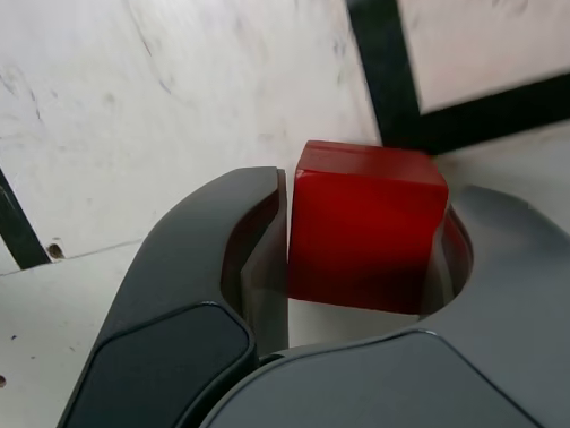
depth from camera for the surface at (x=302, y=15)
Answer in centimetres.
The z-distance from the camera to the surface at (x=302, y=15) is 15.3 centimetres.

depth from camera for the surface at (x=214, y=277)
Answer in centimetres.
The z-distance from the camera to the surface at (x=214, y=277) is 8.1 centimetres.

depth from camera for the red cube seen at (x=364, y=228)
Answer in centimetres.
The z-distance from the camera to the red cube seen at (x=364, y=228) is 11.0 centimetres.

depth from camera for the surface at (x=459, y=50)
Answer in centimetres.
The z-distance from the camera to the surface at (x=459, y=50) is 14.9 centimetres.

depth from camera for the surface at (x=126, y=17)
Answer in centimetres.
The z-distance from the camera to the surface at (x=126, y=17) is 16.3 centimetres.

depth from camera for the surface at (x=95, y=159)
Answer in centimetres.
The z-distance from the camera to the surface at (x=95, y=159) is 18.6 centimetres.

